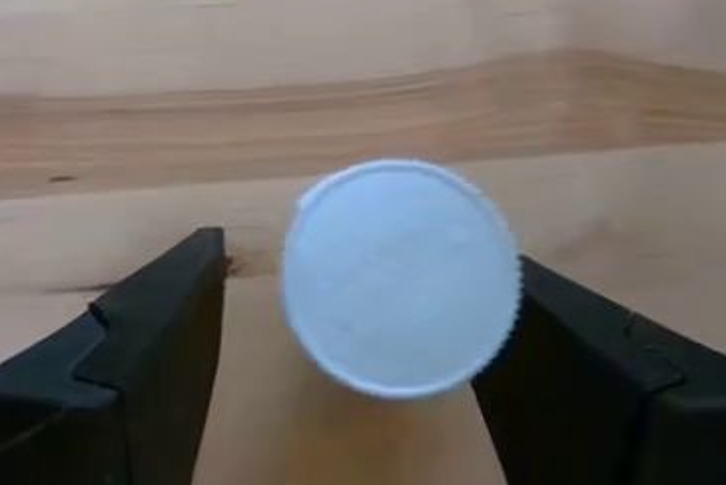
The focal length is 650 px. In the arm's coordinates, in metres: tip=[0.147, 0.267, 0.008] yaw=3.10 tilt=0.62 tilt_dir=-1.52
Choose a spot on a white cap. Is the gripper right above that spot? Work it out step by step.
White cap: at (401, 280)
Spot straight below the gripper: (349, 261)
Error right in the image: about 0.004 m
Error up in the image: about -0.006 m
Image right, in the arm's axes = (cos(yaw), sin(yaw)) = (cos(3.10), sin(3.10)) = (-0.999, 0.042)
Image up, in the arm's axes = (-sin(yaw), cos(yaw)) = (-0.042, -0.999)
Move = error right * image right + error up * image up = 0.004 * (-0.999, 0.042) + (-0.006) * (-0.042, -0.999) = (-0.004, 0.006) m
Target = tip + move = (0.147, 0.267) + (-0.004, 0.006) = (0.143, 0.273) m
Length of the move = sqrt((-0.004)^2 + 0.006^2) = 0.007 m
Lined up (within 0.02 m)? 0.007 < 0.02, so yes
